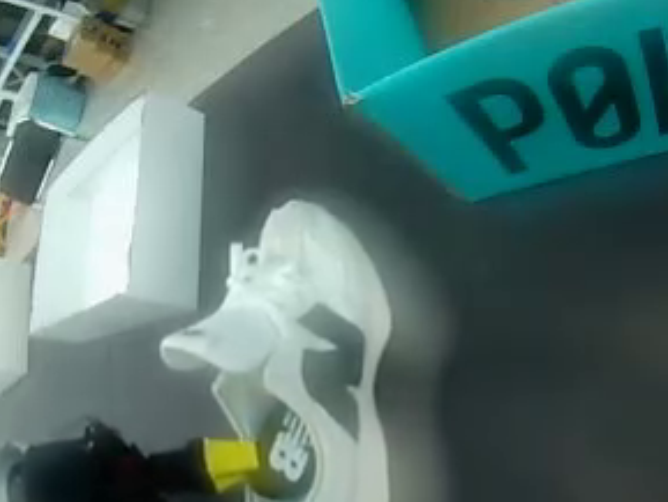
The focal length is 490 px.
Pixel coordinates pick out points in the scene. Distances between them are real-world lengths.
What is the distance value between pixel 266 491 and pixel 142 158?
0.419m

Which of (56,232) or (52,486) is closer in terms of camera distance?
(52,486)

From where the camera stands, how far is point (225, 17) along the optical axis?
2307 mm

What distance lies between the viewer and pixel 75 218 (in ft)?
2.722

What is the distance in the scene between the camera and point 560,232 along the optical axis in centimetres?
32.8

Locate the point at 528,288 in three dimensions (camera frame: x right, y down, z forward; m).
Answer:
(0.142, 0.019, 0.335)

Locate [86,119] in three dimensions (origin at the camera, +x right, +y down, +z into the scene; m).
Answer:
(-1.792, -1.102, 3.332)

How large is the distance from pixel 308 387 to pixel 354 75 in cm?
21.3

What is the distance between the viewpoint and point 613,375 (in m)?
0.278

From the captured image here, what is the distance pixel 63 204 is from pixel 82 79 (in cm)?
337.6

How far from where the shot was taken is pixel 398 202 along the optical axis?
42.6 cm

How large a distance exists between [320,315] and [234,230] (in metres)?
0.222

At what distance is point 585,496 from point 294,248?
0.285 meters

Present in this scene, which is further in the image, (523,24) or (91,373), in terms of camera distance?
(91,373)

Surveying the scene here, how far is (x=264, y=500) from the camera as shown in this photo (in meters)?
0.327

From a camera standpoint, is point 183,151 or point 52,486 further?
point 183,151

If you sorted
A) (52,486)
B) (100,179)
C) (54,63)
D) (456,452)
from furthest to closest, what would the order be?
1. (54,63)
2. (100,179)
3. (456,452)
4. (52,486)

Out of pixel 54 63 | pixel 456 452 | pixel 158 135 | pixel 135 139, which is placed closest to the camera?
pixel 456 452

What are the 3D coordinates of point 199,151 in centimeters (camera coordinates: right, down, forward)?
(-17.4, -13.9, 64.1)

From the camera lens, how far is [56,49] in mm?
3468

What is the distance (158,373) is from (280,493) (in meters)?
0.339

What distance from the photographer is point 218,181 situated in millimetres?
606

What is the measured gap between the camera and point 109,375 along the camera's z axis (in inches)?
26.96
